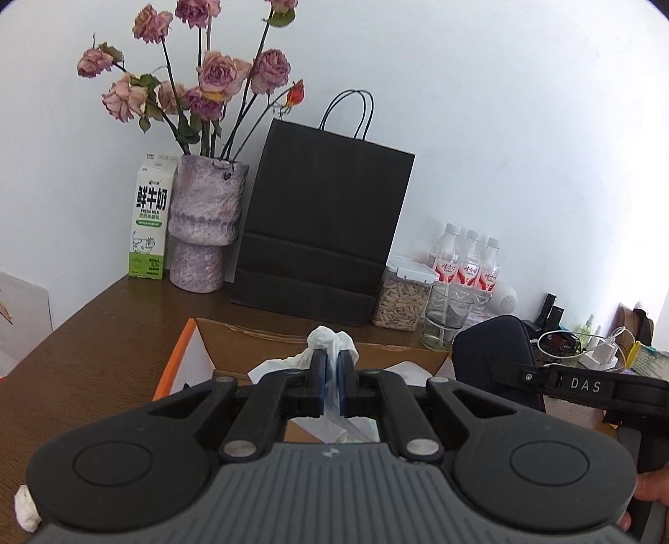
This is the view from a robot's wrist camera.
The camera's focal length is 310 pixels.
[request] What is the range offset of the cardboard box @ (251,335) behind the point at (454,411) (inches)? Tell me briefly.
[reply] Close to 10.0 in.
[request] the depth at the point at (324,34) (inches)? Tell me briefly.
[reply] Close to 19.5 in.
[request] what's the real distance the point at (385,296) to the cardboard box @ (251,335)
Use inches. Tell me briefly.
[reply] Estimated: 12.1 in.
